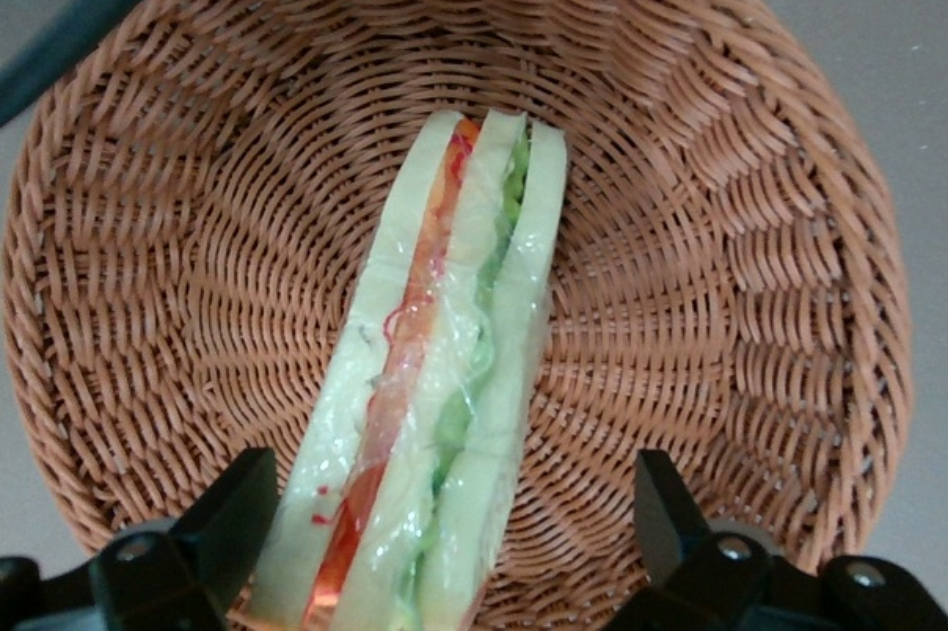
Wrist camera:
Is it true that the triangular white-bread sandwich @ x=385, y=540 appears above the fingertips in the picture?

No.

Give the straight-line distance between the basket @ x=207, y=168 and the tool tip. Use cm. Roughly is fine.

My estimate: 15 centimetres.

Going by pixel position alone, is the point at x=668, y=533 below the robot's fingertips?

Yes.

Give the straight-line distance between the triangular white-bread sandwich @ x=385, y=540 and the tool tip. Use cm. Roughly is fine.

My estimate: 4 centimetres.

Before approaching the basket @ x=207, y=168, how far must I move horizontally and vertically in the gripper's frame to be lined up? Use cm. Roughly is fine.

Go 10 centimetres left and 8 centimetres up.

